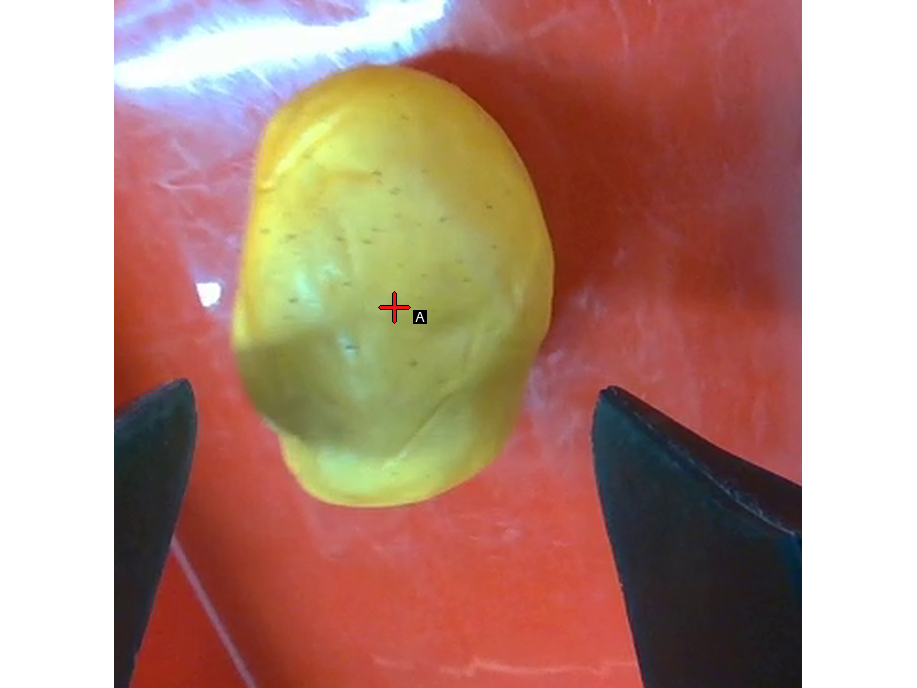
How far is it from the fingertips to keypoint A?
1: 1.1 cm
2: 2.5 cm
2
